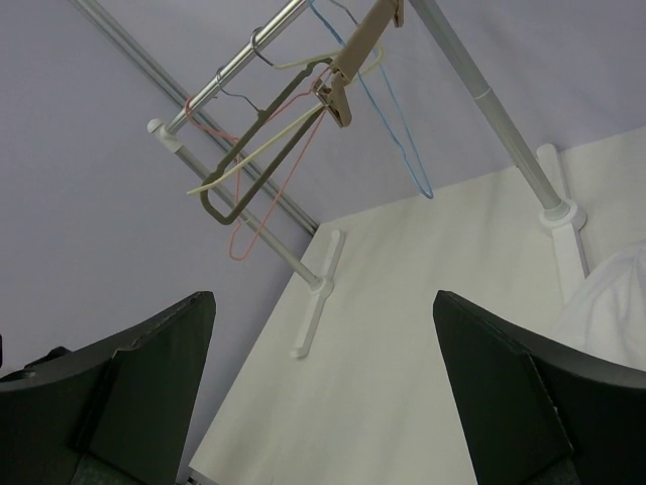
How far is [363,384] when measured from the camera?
65.5cm

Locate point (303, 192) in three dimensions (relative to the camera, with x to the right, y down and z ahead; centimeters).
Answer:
(-6.7, -15.2, 111.0)

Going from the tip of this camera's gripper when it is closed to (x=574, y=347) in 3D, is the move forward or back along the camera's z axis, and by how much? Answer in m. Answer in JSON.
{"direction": "forward", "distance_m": 0.189}

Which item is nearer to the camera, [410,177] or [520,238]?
[520,238]

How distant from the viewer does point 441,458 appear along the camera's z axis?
0.491 m

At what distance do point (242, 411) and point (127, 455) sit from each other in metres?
0.812

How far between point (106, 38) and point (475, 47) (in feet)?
2.598

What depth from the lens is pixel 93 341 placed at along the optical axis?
2.583ft

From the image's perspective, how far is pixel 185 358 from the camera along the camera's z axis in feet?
0.393

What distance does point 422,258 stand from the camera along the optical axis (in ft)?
2.512

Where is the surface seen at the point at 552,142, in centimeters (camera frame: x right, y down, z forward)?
(40.5, -18.6, 70.3)

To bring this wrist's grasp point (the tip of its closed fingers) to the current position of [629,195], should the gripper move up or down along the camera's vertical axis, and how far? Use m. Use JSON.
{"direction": "up", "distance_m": 0.092}

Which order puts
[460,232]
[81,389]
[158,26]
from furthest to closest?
[158,26] → [460,232] → [81,389]

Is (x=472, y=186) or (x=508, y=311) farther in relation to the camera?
(x=472, y=186)

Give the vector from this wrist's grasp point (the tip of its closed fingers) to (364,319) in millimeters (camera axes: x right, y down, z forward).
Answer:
(74, 121, 612)

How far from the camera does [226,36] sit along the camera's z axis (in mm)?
794

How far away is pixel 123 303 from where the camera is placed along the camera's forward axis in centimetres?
83.2

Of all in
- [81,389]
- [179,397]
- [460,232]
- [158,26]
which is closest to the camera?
[81,389]

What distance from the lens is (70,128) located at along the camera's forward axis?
0.808 meters

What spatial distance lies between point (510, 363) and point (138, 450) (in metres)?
0.087

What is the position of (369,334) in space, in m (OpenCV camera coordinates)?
(0.078, 0.160, 0.722)

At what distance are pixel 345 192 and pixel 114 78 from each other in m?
0.599

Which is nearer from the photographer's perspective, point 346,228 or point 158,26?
point 158,26

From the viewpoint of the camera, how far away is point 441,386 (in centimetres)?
55.6

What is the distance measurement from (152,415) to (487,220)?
0.706 metres

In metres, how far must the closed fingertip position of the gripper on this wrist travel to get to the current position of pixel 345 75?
0.280

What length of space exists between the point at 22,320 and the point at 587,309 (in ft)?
2.879
